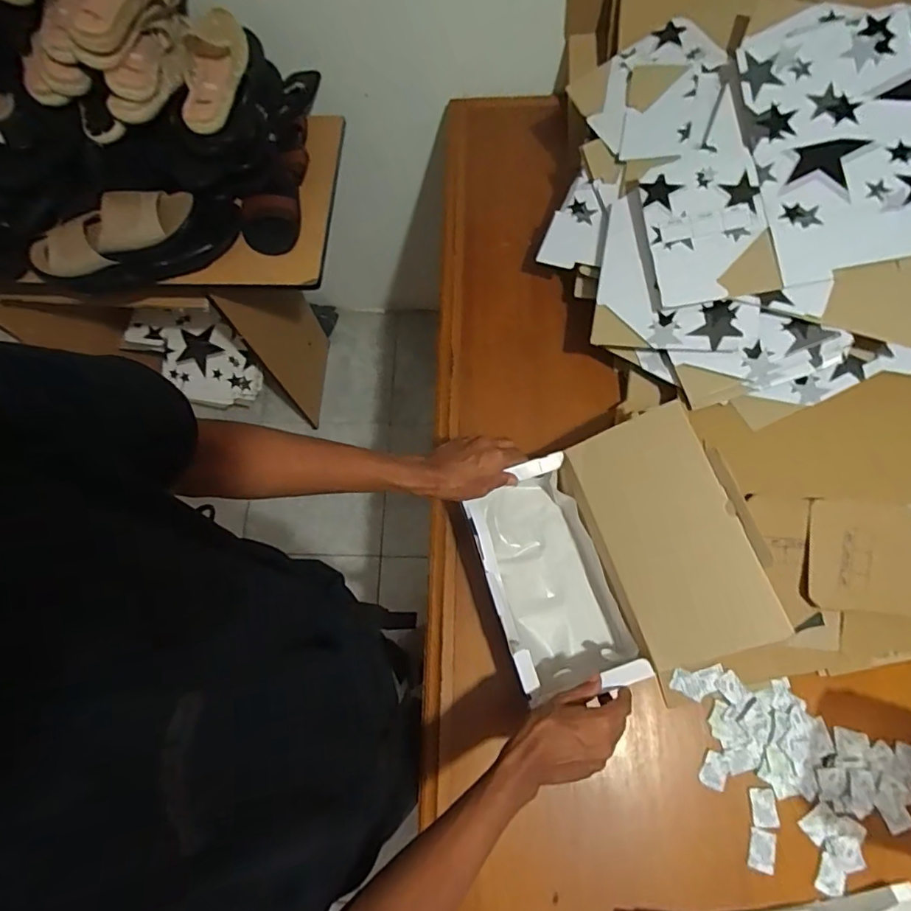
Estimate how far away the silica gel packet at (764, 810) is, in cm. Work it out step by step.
Edges: (761, 787), (766, 829)
Actual size ≈ 5.0 cm
Apparent size = sqrt((766 - 761)^2 + (829 - 787)^2) = 42 px
Focal length ≈ 530 px
Distance from the camera = focal length * actual size / apparent size = 530 * 5.0 / 42 = 63.1 cm
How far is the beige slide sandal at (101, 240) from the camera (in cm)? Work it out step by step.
Edges: (32, 266), (190, 194)
Actual size ≈ 28.8 cm
Apparent size = sqrt((190 - 32)^2 + (266 - 194)^2) = 174 px
Distance from the camera = focal length * actual size / apparent size = 530 * 28.8 / 174 = 87.7 cm
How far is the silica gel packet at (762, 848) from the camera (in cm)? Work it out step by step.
Edges: (765, 829), (759, 873)
Actual size ≈ 5.2 cm
Apparent size = sqrt((765 - 759)^2 + (873 - 829)^2) = 44 px
Distance from the camera = focal length * actual size / apparent size = 530 * 5.2 / 44 = 62.6 cm
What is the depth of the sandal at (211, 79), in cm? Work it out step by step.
Edges: (217, 8), (214, 134)
Actual size ≈ 19.4 cm
Apparent size = sqrt((217 - 214)^2 + (134 - 8)^2) = 126 px
Distance from the camera = focal length * actual size / apparent size = 530 * 19.4 / 126 = 81.6 cm
